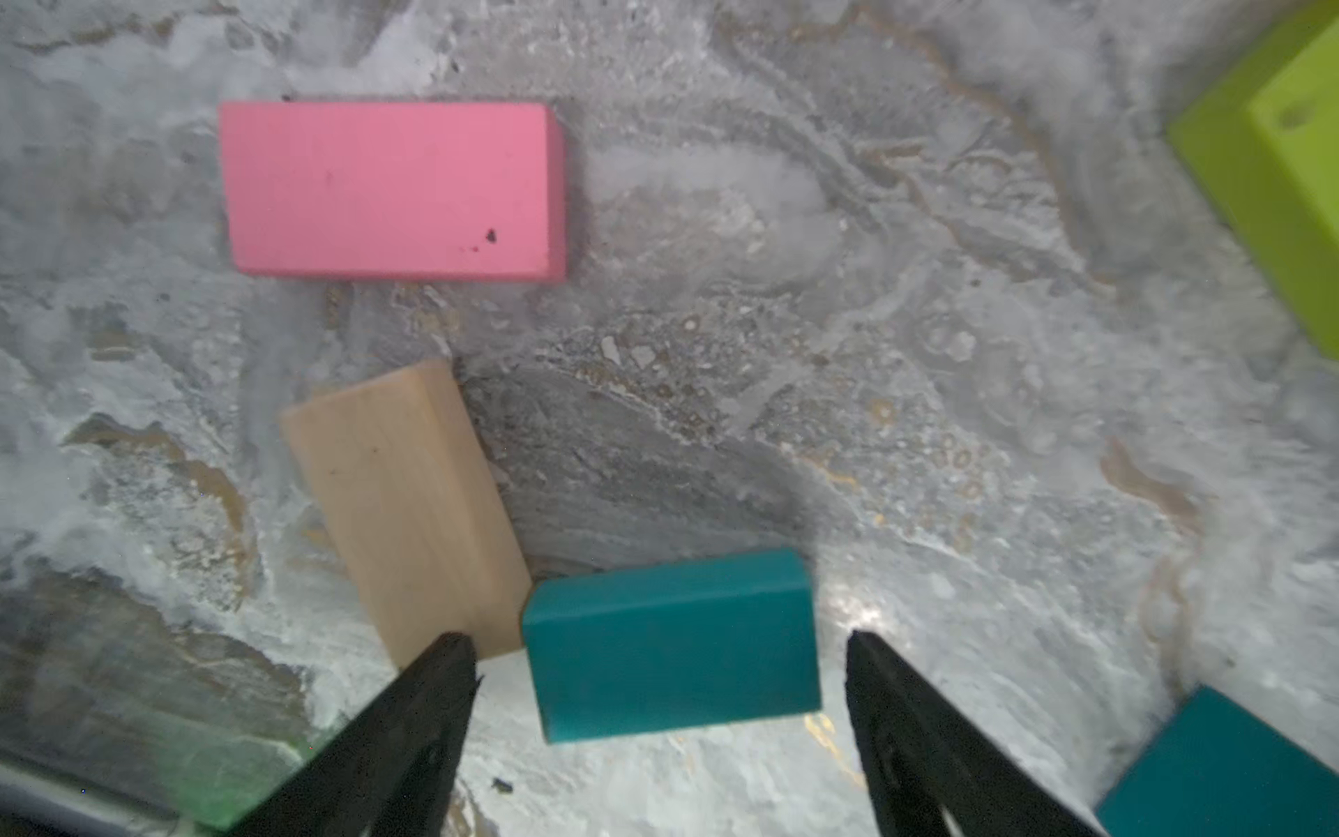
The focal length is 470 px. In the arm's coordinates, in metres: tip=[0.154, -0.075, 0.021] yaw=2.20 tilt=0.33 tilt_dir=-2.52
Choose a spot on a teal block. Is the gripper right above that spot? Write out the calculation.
Teal block: pixel (667, 646)
Going straight down, the gripper lands at: (660, 651)
Error right in the picture ≈ 0.001 m
Error up in the picture ≈ 0.000 m
Picture right, in the arm's axes = (cos(yaw), sin(yaw)) = (cos(2.20), sin(2.20)) = (-0.589, 0.808)
Picture up, in the arm's axes = (-sin(yaw), cos(yaw)) = (-0.808, -0.589)
Move = error right × picture right + error up × picture up = 0.001 × (-0.589, 0.808) + 0.000 × (-0.808, -0.589) = (-0.001, 0.001) m
New position = tip + move = (0.154, -0.075) + (-0.001, 0.001) = (0.153, -0.074) m
Distance to move = √((-0.001)² + 0.001²) = 0.001 m
Lined up (within 0.02 m)? 0.001 < 0.02, so yes
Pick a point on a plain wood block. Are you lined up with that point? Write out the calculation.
Plain wood block: pixel (383, 440)
Going straight down, the gripper lands at: (660, 651)
Error right in the picture ≈ -0.055 m
Error up in the picture ≈ 0.042 m
Picture right, in the arm's axes = (cos(yaw), sin(yaw)) = (cos(2.20), sin(2.20)) = (-0.589, 0.808)
Picture up, in the arm's axes = (-sin(yaw), cos(yaw)) = (-0.808, -0.589)
Move = error right × picture right + error up × picture up = -0.055 × (-0.589, 0.808) + 0.042 × (-0.808, -0.589) = (-0.002, -0.069) m
New position = tip + move = (0.154, -0.075) + (-0.002, -0.069) = (0.152, -0.144) m
Distance to move = √((-0.002)² + (-0.069)²) = 0.069 m
Lined up (within 0.02 m)? 0.069 ≥ 0.02, so no
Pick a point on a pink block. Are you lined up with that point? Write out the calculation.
Pink block: pixel (365, 190)
Going straight down, the gripper lands at: (660, 651)
Error right in the picture ≈ -0.054 m
Error up in the picture ≈ 0.087 m
Picture right, in the arm's axes = (cos(yaw), sin(yaw)) = (cos(2.20), sin(2.20)) = (-0.589, 0.808)
Picture up, in the arm's axes = (-sin(yaw), cos(yaw)) = (-0.808, -0.589)
Move = error right × picture right + error up × picture up = -0.054 × (-0.589, 0.808) + 0.087 × (-0.808, -0.589) = (-0.038, -0.095) m
New position = tip + move = (0.154, -0.075) + (-0.038, -0.095) = (0.116, -0.170) m
Distance to move = √((-0.038)² + (-0.095)²) = 0.102 m
Lined up (within 0.02 m)? 0.102 ≥ 0.02, so no
